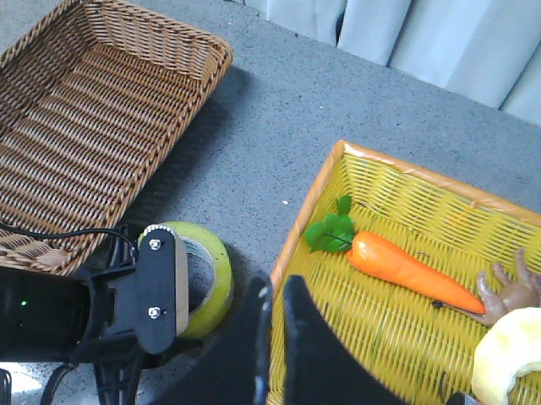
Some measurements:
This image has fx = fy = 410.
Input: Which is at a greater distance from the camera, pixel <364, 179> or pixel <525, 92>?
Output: pixel <525, 92>
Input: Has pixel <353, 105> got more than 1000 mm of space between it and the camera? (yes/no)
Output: No.
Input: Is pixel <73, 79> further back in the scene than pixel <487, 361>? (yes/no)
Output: Yes.
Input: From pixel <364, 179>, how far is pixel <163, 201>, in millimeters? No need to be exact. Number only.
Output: 228
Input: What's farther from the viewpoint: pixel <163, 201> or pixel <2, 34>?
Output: pixel <2, 34>
